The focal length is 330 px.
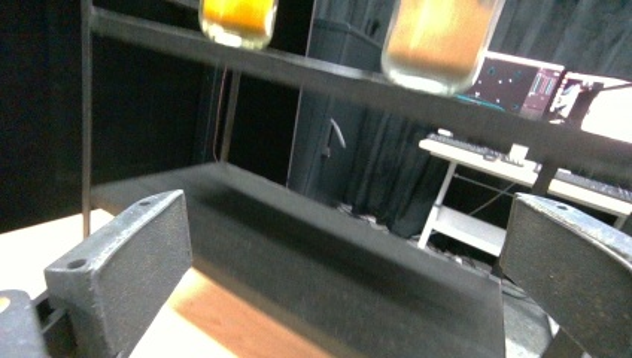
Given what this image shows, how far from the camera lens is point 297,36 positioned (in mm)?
1431

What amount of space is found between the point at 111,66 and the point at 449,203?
5.311ft

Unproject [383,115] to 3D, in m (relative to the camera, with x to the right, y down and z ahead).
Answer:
(0.409, -0.378, 1.940)

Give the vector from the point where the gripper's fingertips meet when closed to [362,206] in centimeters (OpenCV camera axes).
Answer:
(30.0, 17.5, 200.5)

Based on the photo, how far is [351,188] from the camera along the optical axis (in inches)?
84.38

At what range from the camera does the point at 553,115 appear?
4.679 ft

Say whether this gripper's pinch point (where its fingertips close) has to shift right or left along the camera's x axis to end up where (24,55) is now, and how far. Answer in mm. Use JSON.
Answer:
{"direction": "left", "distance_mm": 794}

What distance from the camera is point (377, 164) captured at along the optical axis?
2.000 m

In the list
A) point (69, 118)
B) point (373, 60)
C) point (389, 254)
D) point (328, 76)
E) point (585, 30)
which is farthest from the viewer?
point (373, 60)

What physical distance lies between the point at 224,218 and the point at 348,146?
5.564 ft

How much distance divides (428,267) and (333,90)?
22.6 centimetres

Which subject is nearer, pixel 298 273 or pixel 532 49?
pixel 298 273

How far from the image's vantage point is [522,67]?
1.452 meters

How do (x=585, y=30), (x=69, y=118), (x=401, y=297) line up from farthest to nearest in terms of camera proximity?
(x=585, y=30), (x=69, y=118), (x=401, y=297)

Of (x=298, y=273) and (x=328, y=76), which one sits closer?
(x=328, y=76)

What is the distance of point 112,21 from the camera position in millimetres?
258

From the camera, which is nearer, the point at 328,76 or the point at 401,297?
the point at 328,76

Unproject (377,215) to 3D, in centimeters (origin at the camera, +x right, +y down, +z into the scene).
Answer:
(39.9, 23.6, 207.8)

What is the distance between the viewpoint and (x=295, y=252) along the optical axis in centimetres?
30.0

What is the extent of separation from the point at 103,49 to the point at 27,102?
0.847ft

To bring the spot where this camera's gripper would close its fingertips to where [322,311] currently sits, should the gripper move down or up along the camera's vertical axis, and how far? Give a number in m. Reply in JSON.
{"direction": "down", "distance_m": 0.091}

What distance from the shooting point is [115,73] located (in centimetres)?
105.4

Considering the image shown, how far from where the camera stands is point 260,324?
410 millimetres

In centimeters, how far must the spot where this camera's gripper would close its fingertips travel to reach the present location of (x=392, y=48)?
11.7

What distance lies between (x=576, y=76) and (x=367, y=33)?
112.8 centimetres

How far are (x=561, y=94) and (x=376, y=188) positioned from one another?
3.398 feet

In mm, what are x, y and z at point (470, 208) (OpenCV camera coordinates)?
(809, 153, 1688)
